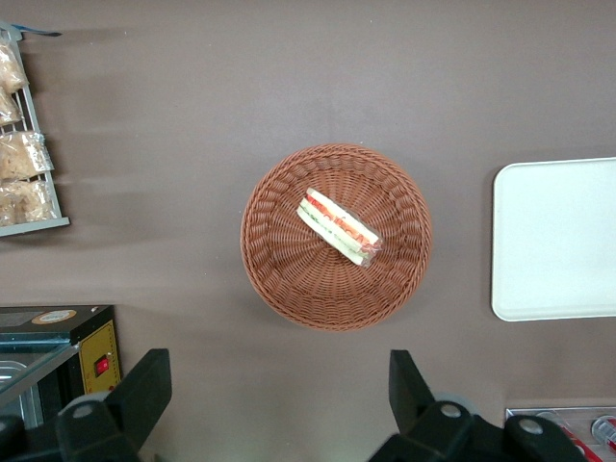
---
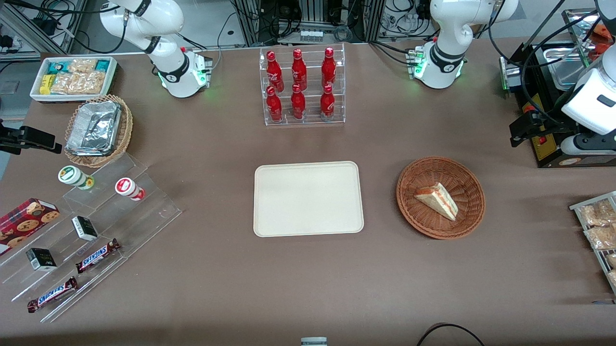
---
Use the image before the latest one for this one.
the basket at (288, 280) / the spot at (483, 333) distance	35.4cm.
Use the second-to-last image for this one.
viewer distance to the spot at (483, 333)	65.0cm.
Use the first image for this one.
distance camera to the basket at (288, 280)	62.8cm.
